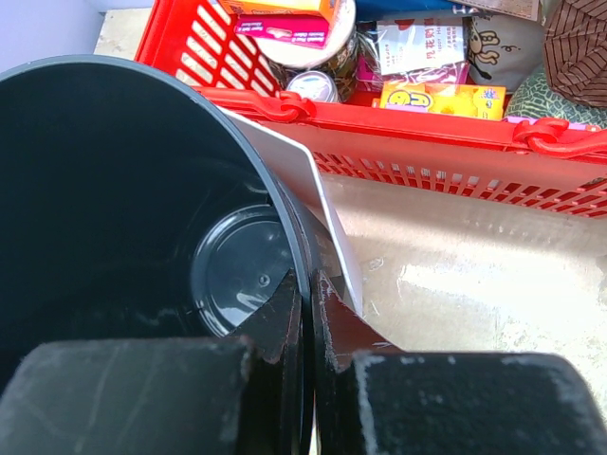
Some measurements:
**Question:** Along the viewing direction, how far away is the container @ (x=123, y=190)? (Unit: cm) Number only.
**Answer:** 20.4

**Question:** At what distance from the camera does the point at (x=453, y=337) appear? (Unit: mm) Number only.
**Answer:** 411

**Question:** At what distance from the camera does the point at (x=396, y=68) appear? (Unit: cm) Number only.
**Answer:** 42.0

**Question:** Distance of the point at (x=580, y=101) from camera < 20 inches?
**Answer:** Yes

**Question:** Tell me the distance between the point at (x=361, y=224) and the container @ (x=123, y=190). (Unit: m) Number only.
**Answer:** 0.309

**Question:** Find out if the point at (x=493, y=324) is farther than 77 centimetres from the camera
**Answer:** No

